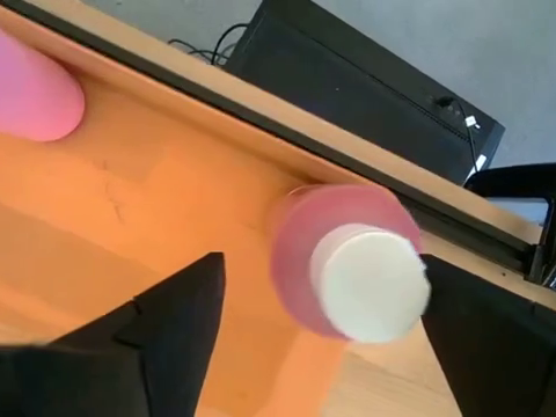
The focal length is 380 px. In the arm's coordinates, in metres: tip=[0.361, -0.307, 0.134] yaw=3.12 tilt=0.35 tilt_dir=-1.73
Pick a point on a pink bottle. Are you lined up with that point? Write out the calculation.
Pink bottle: pixel (342, 272)
Going straight down, the gripper lands at: (323, 270)
Error right in the picture ≈ 0.002 m
Error up in the picture ≈ 0.003 m
Picture right, in the arm's axes = (cos(yaw), sin(yaw)) = (cos(3.12), sin(3.12)) = (-1.000, 0.022)
Picture up, in the arm's axes = (-sin(yaw), cos(yaw)) = (-0.022, -1.000)
Move = error right × picture right + error up × picture up = 0.002 × (-1.000, 0.022) + 0.003 × (-0.022, -1.000) = (-0.002, -0.003) m
Goal = tip + move = (0.361, -0.307) + (-0.002, -0.003) = (0.359, -0.310) m
Distance to move = √((-0.002)² + (-0.003)²) = 0.004 m
Lined up (within 0.02 m)? 0.004 < 0.02, so yes
